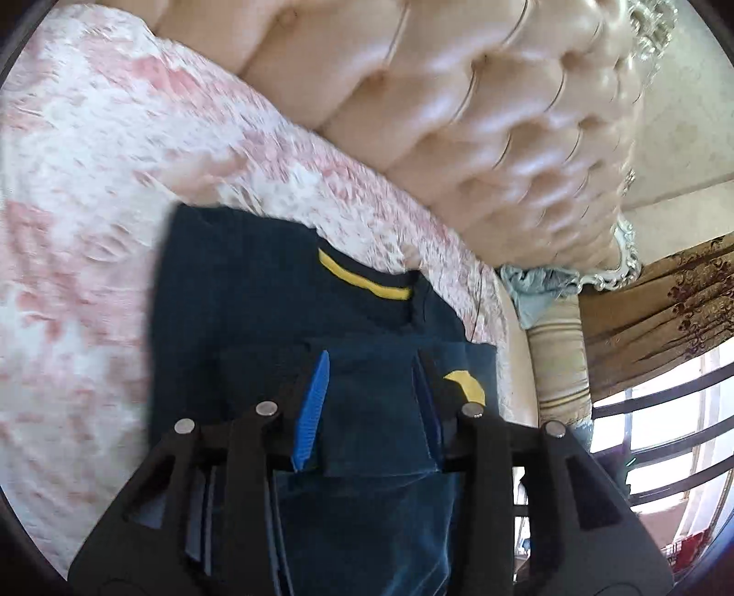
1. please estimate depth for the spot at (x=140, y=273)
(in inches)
about 4.3 inches
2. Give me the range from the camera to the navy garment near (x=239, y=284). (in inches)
about 6.3 inches
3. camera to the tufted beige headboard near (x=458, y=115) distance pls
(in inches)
about 13.2 inches
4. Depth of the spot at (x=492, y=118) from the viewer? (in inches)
about 13.2 inches
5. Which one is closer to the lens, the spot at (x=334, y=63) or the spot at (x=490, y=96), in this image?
the spot at (x=334, y=63)
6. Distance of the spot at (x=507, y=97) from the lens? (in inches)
about 11.8 inches
